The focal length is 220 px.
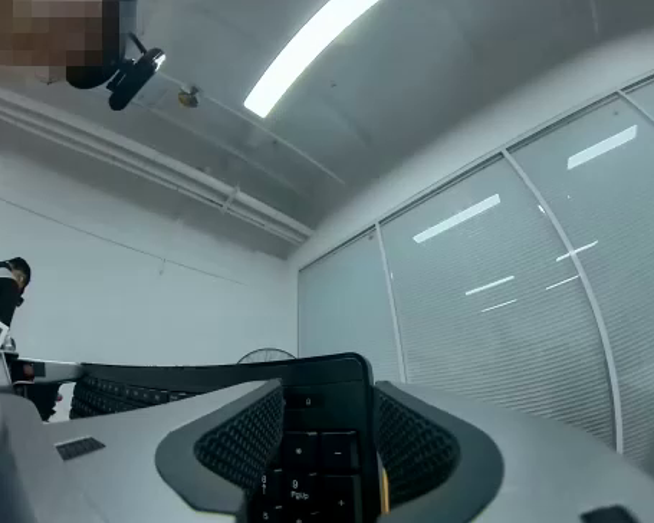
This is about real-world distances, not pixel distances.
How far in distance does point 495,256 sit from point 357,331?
2.893 feet

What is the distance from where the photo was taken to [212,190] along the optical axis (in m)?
1.544

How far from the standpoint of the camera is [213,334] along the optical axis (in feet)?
4.475

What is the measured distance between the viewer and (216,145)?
173.2 cm

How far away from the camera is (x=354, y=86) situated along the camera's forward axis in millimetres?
1432

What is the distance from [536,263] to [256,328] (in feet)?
5.871

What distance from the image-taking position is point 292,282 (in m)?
1.998

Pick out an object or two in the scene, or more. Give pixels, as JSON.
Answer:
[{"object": "keyboard", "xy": [309, 484]}]

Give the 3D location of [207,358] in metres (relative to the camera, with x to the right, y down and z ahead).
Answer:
(-0.796, 0.634, 1.267)

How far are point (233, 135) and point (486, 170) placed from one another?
191.5 cm

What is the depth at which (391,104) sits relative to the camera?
1.528m

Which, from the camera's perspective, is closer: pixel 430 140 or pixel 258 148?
pixel 430 140

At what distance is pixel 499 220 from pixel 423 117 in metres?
1.162

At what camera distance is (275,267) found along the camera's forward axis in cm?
199.2

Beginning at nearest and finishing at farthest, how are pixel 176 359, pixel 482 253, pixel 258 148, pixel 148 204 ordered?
pixel 482 253, pixel 176 359, pixel 148 204, pixel 258 148

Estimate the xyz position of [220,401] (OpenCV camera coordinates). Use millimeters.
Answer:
(-40, 52, 68)

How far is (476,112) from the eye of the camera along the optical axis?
116.8 centimetres

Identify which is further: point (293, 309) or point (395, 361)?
point (293, 309)
